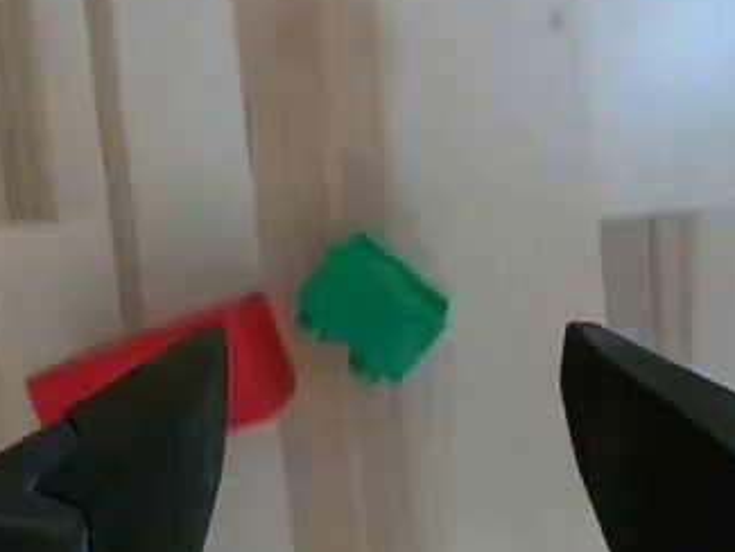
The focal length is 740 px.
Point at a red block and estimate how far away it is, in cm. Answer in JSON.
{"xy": [263, 383], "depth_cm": 18.3}
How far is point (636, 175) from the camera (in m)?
0.185
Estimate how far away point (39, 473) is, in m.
0.063
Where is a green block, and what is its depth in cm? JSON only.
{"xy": [369, 306], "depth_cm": 17.1}
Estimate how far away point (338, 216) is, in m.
0.201
